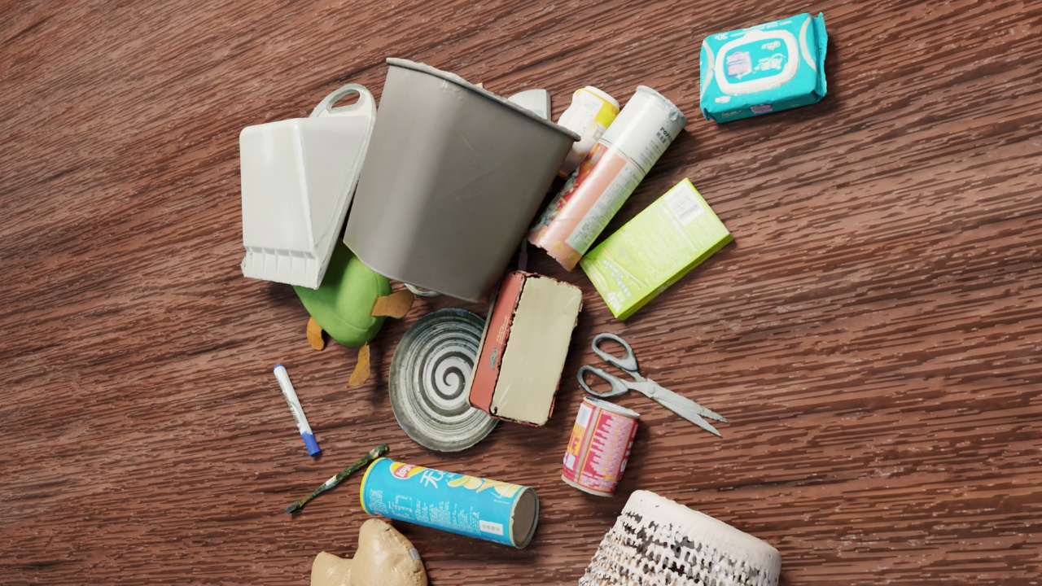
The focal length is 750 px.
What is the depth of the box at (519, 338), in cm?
85.1
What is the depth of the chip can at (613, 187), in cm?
85.1
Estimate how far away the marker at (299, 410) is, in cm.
105.0
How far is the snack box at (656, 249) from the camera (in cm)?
84.5
